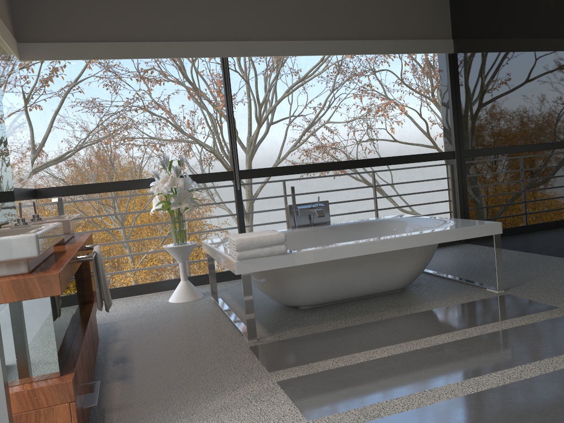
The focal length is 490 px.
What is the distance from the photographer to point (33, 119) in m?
6.42

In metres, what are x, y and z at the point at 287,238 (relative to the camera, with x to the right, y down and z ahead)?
(0.04, 0.28, 4.19)

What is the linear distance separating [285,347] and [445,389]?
978 millimetres

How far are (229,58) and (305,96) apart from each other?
1178 millimetres

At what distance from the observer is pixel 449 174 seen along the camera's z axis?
9.54m

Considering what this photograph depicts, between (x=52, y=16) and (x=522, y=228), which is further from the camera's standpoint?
(x=522, y=228)

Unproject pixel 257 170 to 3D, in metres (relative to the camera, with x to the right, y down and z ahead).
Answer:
(-0.25, -0.36, 4.90)

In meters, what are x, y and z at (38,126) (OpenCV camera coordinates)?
(-3.16, -1.03, 6.32)

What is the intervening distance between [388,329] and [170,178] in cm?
218

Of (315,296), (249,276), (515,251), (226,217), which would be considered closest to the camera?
(249,276)

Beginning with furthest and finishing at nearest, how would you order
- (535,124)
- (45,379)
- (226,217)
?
1. (226,217)
2. (535,124)
3. (45,379)

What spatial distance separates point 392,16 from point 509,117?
1.64 m

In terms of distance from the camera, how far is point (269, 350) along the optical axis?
2.79 meters

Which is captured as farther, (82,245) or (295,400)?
(82,245)

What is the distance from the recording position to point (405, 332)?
2.85 meters

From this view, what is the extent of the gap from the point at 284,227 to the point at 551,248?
3.14m

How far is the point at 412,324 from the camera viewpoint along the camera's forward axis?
300cm

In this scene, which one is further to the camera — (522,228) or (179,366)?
(522,228)

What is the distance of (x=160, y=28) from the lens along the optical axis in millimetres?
4544

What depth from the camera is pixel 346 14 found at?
5120 millimetres

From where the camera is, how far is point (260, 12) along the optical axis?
15.9 ft

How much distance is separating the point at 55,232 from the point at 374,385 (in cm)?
160

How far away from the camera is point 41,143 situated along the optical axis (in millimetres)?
15374
